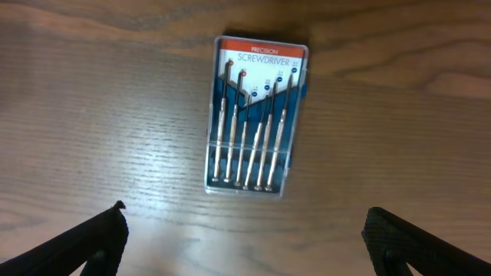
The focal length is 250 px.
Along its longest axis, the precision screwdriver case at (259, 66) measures 13.5 centimeters.
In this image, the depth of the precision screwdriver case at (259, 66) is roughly 19.8 centimeters.
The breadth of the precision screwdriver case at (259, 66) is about 7.3 centimeters.
